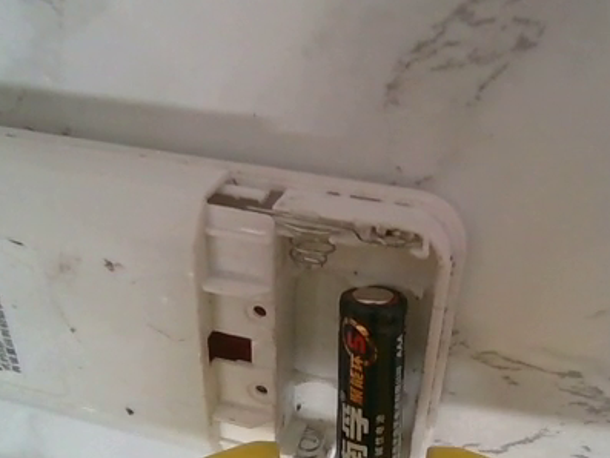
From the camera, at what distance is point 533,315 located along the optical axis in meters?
0.09

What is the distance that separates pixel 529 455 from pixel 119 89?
0.09m

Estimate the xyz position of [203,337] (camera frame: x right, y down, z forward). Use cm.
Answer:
(-1.5, 1.7, 9.3)

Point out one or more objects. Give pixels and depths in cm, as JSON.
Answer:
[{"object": "remote", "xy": [43, 283], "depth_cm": 9.7}, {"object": "battery", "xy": [371, 406], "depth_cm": 8.9}]

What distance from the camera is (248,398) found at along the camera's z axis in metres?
0.10

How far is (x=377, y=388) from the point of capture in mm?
88

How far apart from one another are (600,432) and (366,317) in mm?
48

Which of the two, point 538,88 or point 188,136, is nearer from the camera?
point 538,88

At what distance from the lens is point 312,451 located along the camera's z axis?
4.36 inches

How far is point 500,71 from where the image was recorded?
0.260 feet

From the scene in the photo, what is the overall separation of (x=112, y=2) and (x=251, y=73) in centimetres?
2.4

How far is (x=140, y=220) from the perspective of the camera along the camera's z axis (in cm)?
8.6

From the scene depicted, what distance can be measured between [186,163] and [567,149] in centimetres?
5.6

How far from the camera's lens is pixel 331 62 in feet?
0.28

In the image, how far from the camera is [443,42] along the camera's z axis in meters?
0.08

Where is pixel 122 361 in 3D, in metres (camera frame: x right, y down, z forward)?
(-0.030, 0.022, 0.100)
